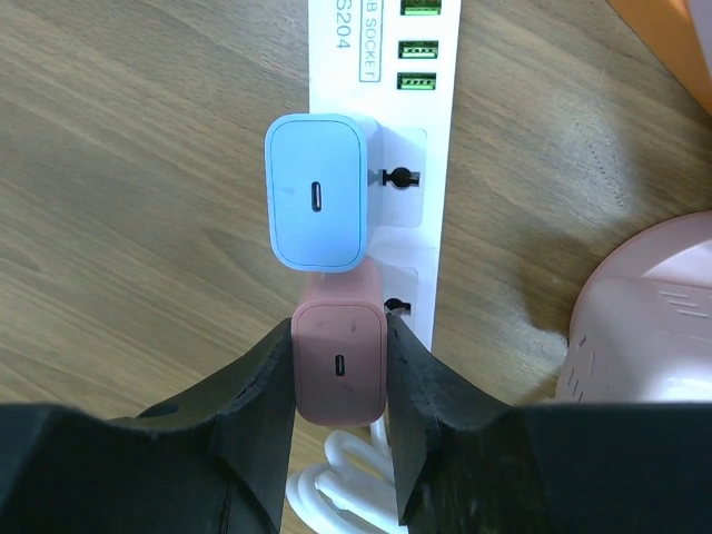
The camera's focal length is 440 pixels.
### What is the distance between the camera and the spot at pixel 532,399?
0.208 m

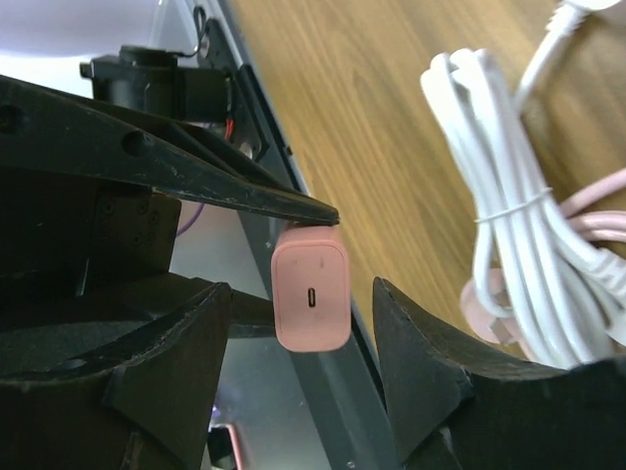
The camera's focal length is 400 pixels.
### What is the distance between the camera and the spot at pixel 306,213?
0.152 m

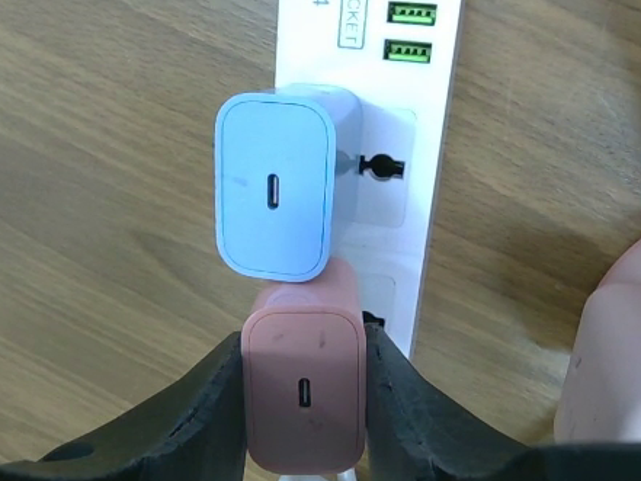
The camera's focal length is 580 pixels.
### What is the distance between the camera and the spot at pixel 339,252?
0.174 m

